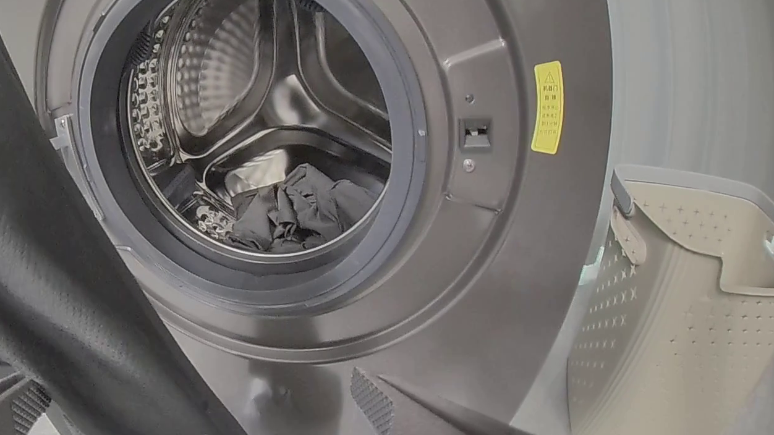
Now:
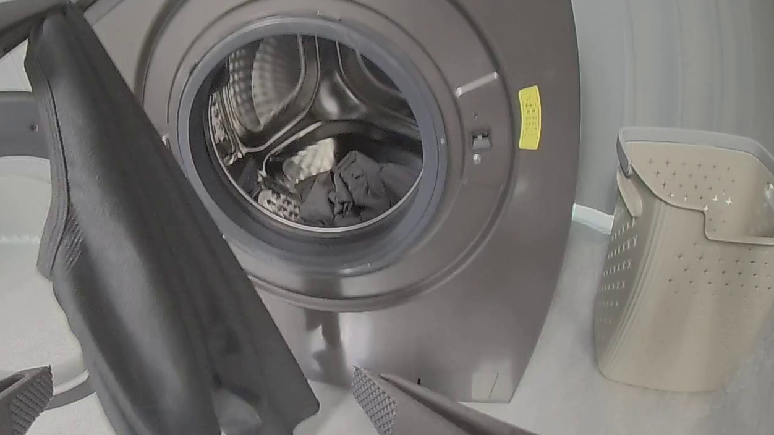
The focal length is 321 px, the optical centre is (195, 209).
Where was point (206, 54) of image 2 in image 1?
[116, 2]
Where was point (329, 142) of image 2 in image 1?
[280, 154]
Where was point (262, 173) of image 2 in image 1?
[201, 186]
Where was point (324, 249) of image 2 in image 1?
[255, 279]
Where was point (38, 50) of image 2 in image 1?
moved
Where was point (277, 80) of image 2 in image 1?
[234, 76]
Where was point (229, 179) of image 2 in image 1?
[147, 180]
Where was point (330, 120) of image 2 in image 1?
[282, 127]
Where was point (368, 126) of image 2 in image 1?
[325, 138]
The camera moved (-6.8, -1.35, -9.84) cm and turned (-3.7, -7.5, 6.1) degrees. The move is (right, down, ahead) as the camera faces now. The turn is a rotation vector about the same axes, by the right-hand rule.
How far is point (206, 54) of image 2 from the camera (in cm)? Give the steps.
Match in image 1: (116, 2)
Lens distortion: too large to triangulate
Estimated depth ≈ 34.2 cm
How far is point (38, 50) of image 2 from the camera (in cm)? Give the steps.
Match in image 1: it moved, so can't triangulate
Estimated depth ≈ 16.9 cm
